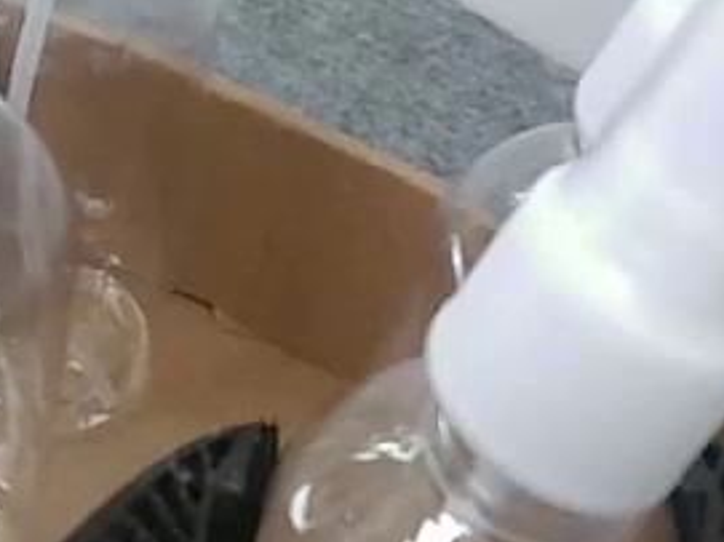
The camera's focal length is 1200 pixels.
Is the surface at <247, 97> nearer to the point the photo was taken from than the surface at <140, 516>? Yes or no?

no

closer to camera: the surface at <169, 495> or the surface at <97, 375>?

The nearer one is the surface at <169, 495>.

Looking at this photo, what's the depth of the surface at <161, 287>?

Depth: 235 millimeters.

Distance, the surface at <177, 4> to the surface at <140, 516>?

It comes to 76 millimeters.

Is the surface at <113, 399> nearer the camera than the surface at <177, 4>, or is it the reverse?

The surface at <177, 4>, by the look of it.

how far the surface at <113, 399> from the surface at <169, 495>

Somewhere around 112 millimeters.

